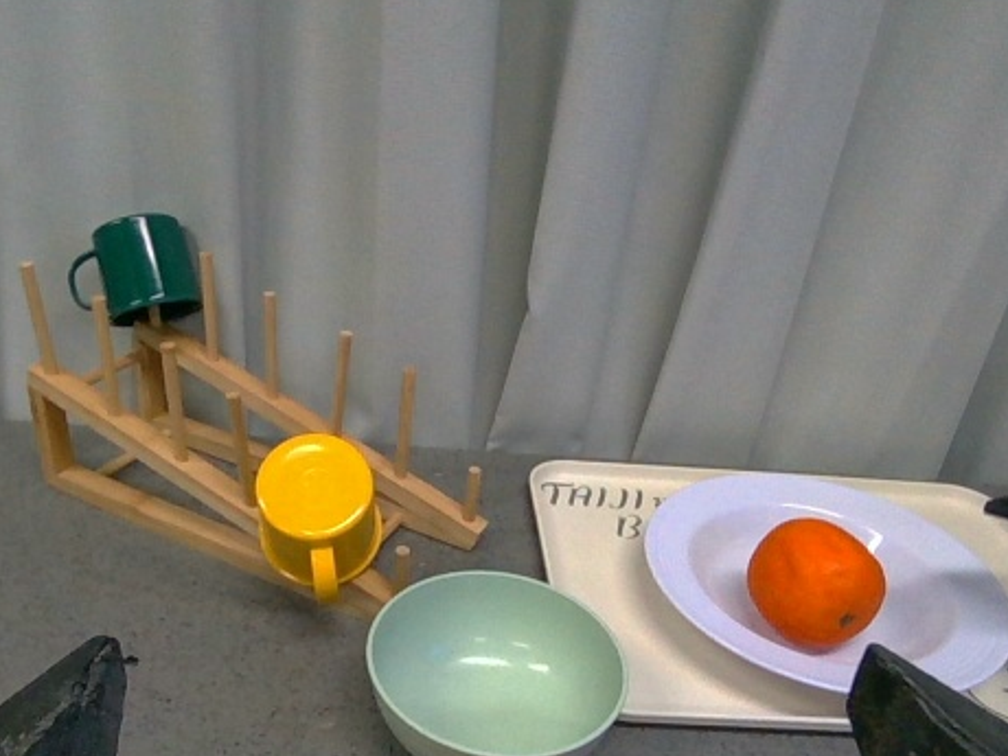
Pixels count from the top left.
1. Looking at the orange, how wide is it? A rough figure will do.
Approx. 80 mm.
